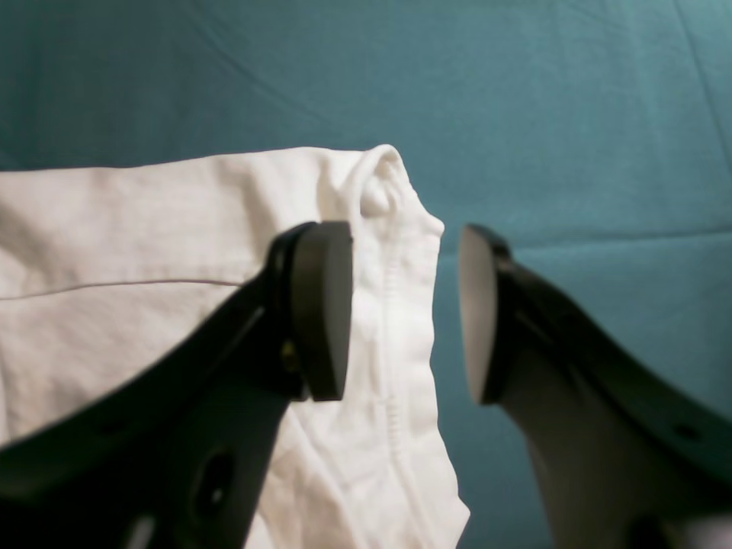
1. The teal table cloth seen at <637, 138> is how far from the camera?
Maybe 286 millimetres.
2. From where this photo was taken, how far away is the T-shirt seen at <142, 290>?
Maybe 204 millimetres.
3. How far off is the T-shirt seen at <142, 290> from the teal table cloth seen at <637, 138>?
Estimated: 329 millimetres.
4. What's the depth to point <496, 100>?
About 281 millimetres from the camera.
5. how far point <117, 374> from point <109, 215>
They're about 79 millimetres apart.
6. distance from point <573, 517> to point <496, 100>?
My estimate is 272 millimetres.
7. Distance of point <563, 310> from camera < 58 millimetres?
No
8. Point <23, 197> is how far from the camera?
Roughly 218 millimetres.
